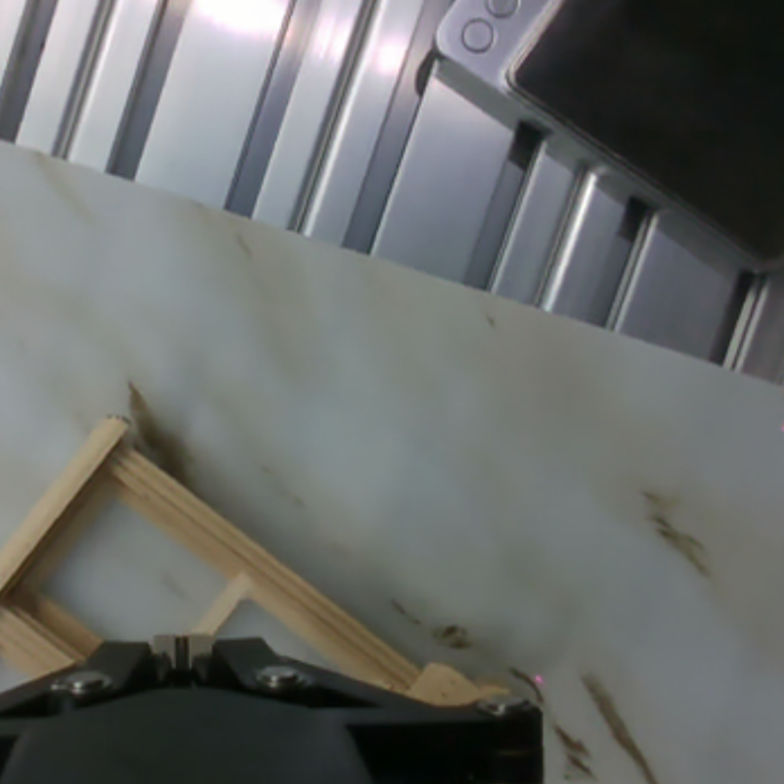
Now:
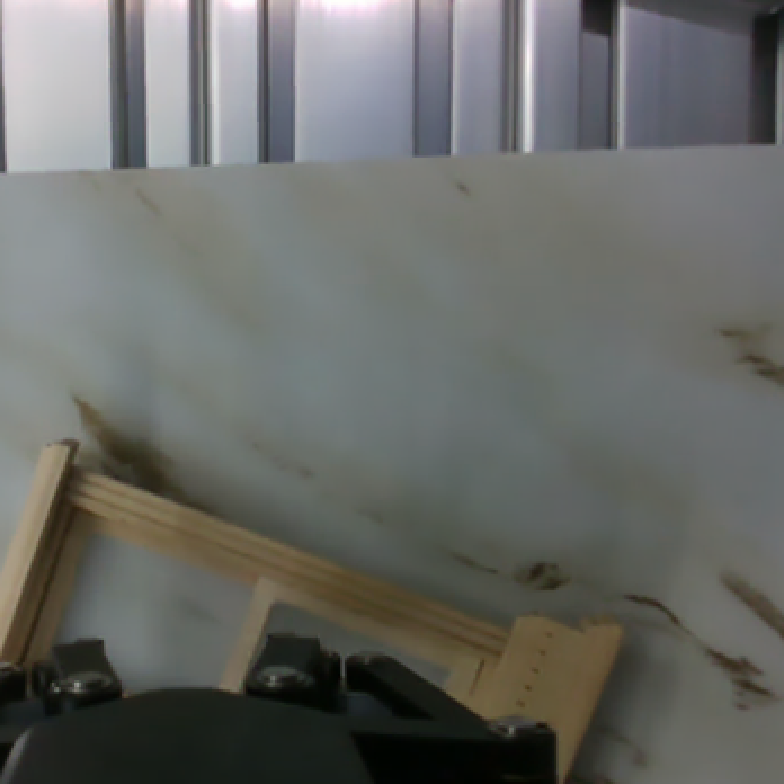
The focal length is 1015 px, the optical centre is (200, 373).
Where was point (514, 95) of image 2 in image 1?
[552, 264]
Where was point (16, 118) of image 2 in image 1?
[157, 140]
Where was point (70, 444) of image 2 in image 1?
[128, 422]
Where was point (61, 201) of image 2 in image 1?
[173, 221]
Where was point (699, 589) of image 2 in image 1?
[565, 680]
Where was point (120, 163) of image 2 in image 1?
[231, 207]
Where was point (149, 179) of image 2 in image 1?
[251, 228]
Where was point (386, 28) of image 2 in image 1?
[474, 178]
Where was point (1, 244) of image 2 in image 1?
[111, 238]
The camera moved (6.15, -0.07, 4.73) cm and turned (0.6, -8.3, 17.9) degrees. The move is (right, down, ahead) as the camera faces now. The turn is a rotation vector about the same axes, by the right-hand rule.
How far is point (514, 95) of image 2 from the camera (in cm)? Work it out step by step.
Match in image 1: (552, 264)
Lens distortion: small
Without the rotation = (552, 264) rotated by (-0.6, 8.3, -17.9) degrees = (670, 136)
Shift in x = 670 − 514 = 156 px
Pixels from centre = 670 − 200 = 470 px
Depth = (focal length × move right − pixels from centre × move ahead) ÷ shift = (1015 × 6.15 − 470 × 4.73) ÷ 156 = (6242.25 − 2223.1) ÷ 156 = 4019.15 ÷ 156 = 25.8 cm
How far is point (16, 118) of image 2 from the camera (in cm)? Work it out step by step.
Match in image 1: (157, 140)
Lens distortion: small
Without the rotation = (157, 140) rotated by (-0.6, 8.3, -17.9) degrees = (234, 153)
Shift in x = 234 − 16 = 218 px
Pixels from centre = 234 − 200 = 34 px
Depth = (focal length × move right − pixels from centre × move ahead) ÷ shift = (1015 × 6.15 − 34 × 4.73) ÷ 218 = (6242.25 − 160.82) ÷ 218 = 6081.43 ÷ 218 = 27.9 cm
